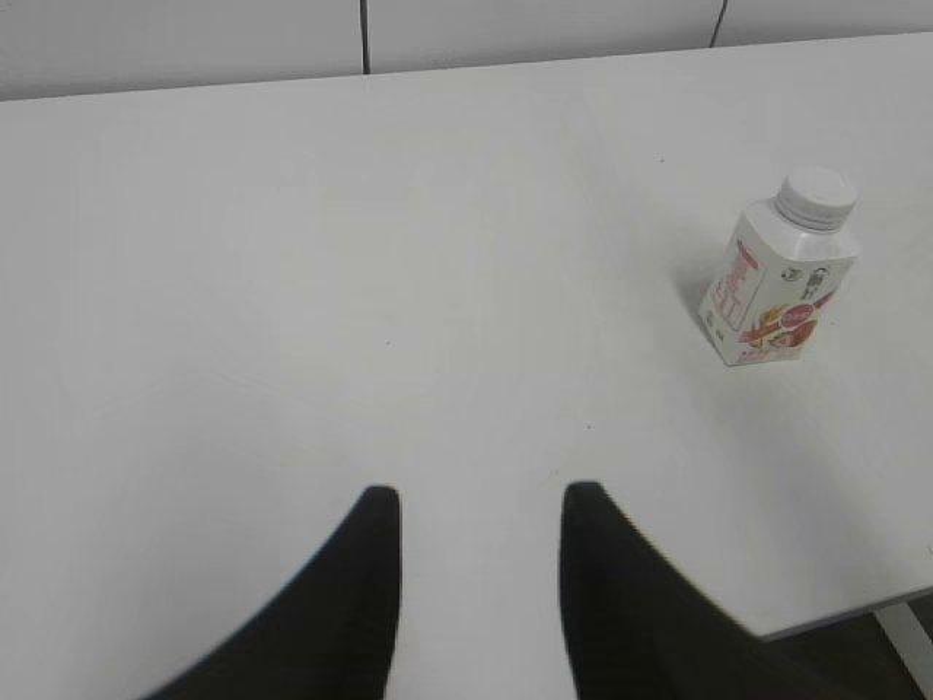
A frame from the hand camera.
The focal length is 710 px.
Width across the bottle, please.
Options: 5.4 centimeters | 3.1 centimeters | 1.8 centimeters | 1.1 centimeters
5.4 centimeters
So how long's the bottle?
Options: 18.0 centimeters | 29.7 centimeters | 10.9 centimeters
10.9 centimeters
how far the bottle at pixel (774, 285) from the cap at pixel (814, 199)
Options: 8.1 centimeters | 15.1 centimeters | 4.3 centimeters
4.3 centimeters
